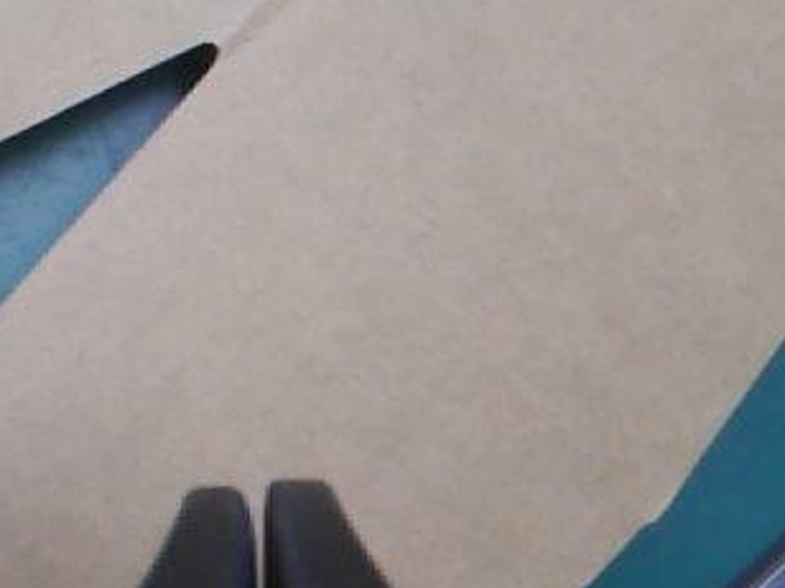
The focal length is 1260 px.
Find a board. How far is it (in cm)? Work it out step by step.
Position in the image: (462, 210)
Edges: (281, 19), (722, 420)
Apparent span = sqrt((722 - 281)**2 + (420 - 19)**2) = 596 px
Real span ~ 9.9 cm
Distance from the camera = focal length * real span / apparent span = 1260 * 9.9 / 596 = 20.9 cm
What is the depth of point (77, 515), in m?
0.187
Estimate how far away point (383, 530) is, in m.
0.196
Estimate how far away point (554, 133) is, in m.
0.212
